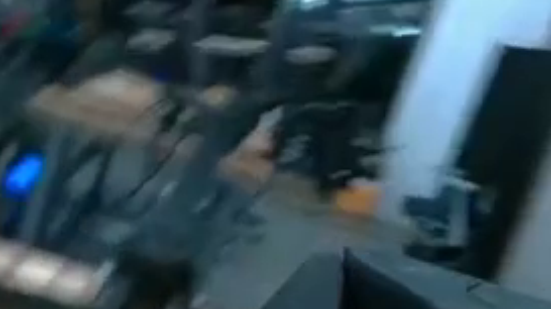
**Question:** Let me know the depth of the spot at pixel x=434, y=65. Use metres.
**Answer:** 3.97 m

**Question:** Let me know the depth of the spot at pixel x=21, y=200. Use metres.
**Answer:** 2.38 m

**Question:** Let me know the depth of the spot at pixel x=107, y=97. Use metres.
**Answer:** 2.11 m

